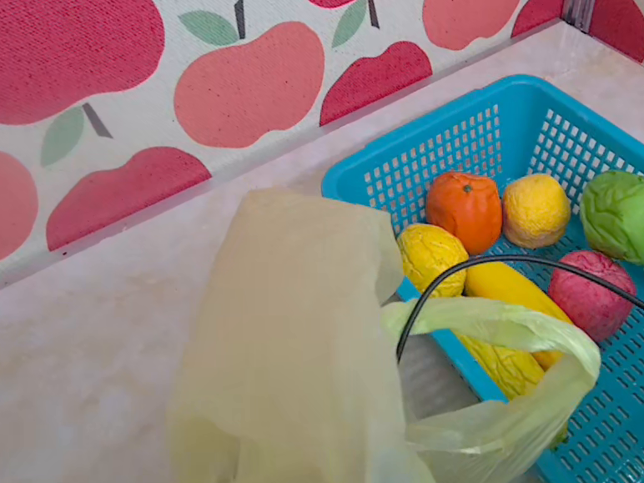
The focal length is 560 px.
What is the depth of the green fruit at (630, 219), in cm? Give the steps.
Actual size ≈ 6.4 cm
Endpoints: (619, 258), (643, 177)
Apparent size = √((643 − 619)² + (258 − 177)²) = 84 px
Depth = focal length × actual size / apparent size = 560 × 6.4 / 84 = 42.7 cm
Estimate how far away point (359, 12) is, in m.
0.687
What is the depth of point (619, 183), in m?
0.462
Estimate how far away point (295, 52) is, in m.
0.664
